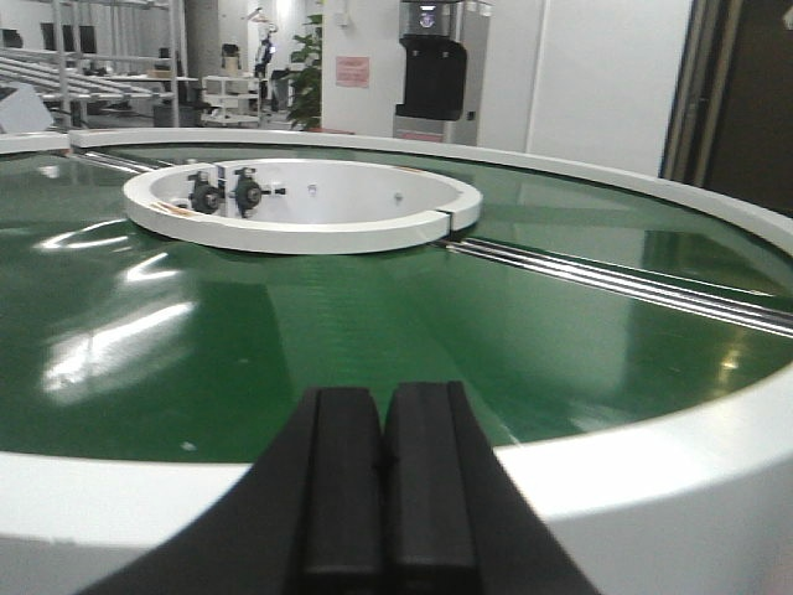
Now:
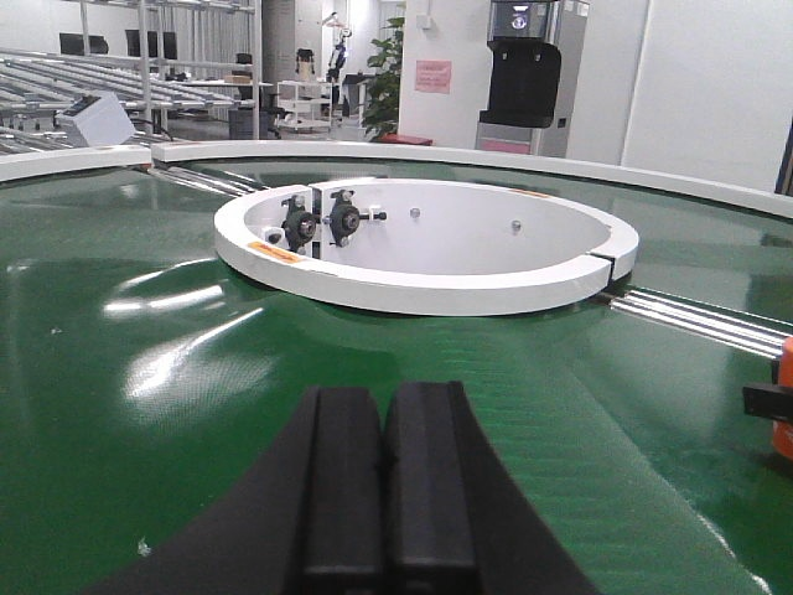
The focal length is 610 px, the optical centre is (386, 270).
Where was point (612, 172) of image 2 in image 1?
[493, 155]
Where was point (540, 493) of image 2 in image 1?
[346, 348]
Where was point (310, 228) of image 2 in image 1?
[215, 200]
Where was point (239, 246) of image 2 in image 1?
[144, 206]
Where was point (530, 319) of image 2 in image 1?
[381, 257]
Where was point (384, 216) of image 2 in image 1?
[284, 191]
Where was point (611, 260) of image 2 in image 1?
[449, 214]
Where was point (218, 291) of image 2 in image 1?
[125, 240]
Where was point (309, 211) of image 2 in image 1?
[214, 185]
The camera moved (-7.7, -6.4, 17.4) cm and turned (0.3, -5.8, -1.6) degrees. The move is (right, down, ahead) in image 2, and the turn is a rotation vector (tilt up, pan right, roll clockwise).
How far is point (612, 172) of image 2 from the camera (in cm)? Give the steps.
In image 1: (493, 155)
Lens distortion: small
Without the rotation = (493, 155) rotated by (-0.3, 5.8, 1.6) degrees = (561, 160)
Shift in x = 561 - 612 = -51 px
Pixels from centre = 561 - 386 = 175 px
Depth = (focal length × move right - pixels from centre × move ahead) / shift = (610 × (-7.7) - 175 × 17.4) / (-51) = (-4697 - 3045) / (-51) = -7742 / (-51) = 151.8 cm
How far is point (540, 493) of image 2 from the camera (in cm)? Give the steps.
In image 1: (346, 348)
Lens distortion: small
Without the rotation = (346, 348) rotated by (-0.3, 5.8, 1.6) degrees = (406, 351)
Shift in y = 351 - 493 = -142 px
Pixels from centre = 351 - 270 = 81 px
Depth = (focal length × move down - pixels from centre × move ahead) / shift = (610 × (-6.4) - 81 × 17.4) / (-142) = (-3904 - 1409.4) / (-142) = -5313.4 / (-142) = 37.4 cm
